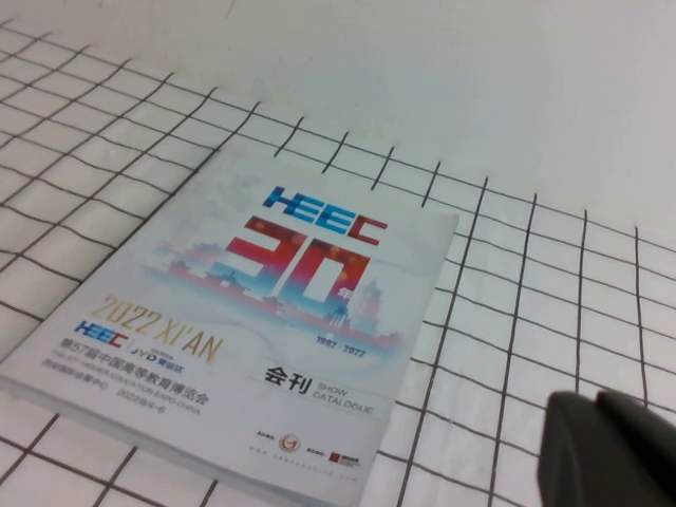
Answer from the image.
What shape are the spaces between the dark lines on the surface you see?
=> They are four-sided, like the squares of a grid.
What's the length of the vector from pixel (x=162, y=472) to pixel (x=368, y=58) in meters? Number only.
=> 0.417
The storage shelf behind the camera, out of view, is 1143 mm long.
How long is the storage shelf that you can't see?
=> 1143 mm
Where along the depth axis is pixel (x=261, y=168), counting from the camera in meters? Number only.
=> 0.557
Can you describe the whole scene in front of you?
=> A mostly white show catalogue with a colourful cover lies on a white surface marked with a grid of dark lines. Behind it is a plain pale background, and a dark object, probably part of the gripper, shows at the lower right.
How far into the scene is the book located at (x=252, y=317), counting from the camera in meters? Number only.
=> 0.425
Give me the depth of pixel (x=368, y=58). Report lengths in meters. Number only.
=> 0.602
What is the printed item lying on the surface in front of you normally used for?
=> Reading about an expo
